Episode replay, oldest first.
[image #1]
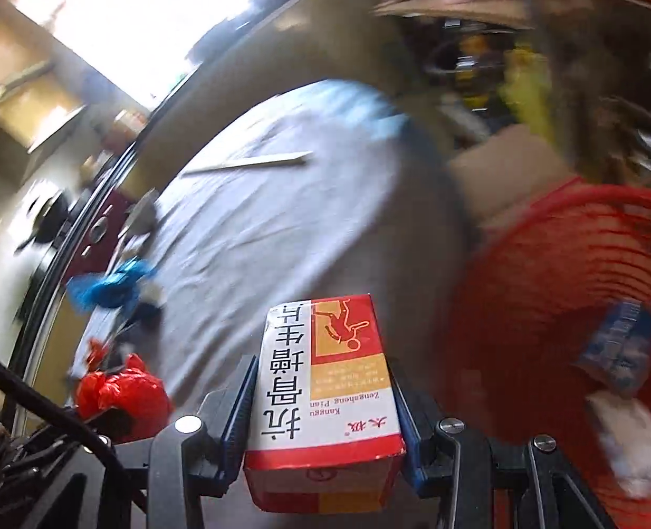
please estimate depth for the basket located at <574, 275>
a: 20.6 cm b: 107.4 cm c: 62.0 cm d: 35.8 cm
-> a: 20.6 cm
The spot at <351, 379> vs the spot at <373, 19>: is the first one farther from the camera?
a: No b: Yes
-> a: No
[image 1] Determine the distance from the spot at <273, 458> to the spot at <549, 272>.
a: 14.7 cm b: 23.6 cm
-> b: 23.6 cm
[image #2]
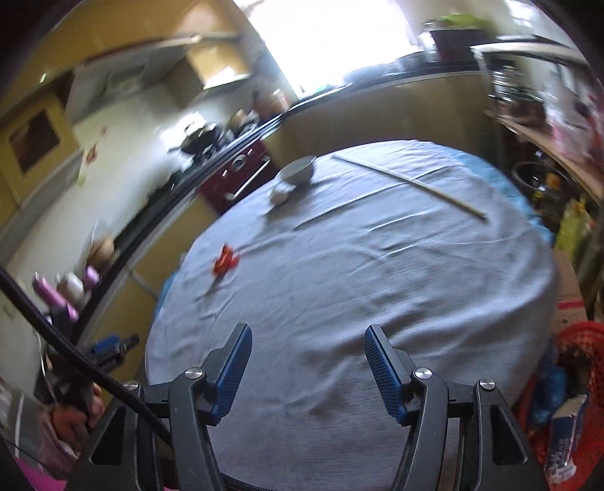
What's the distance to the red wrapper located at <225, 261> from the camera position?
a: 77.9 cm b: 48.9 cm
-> b: 48.9 cm
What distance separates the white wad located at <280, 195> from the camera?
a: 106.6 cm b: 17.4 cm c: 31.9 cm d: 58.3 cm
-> d: 58.3 cm
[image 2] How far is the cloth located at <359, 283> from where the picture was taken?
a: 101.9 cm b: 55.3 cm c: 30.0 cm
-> c: 30.0 cm
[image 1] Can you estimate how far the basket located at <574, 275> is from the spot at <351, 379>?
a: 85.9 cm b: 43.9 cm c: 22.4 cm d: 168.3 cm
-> c: 22.4 cm
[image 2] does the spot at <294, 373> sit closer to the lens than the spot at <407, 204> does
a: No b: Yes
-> b: Yes
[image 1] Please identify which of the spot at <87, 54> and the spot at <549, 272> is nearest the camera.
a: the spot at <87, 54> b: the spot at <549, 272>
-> b: the spot at <549, 272>
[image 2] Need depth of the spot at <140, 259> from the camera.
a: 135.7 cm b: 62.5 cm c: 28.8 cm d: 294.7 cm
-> b: 62.5 cm
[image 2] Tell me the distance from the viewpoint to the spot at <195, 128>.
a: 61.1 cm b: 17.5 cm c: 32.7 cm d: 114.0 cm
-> d: 114.0 cm
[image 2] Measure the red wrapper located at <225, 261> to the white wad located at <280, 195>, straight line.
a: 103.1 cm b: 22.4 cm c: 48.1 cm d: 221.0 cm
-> b: 22.4 cm
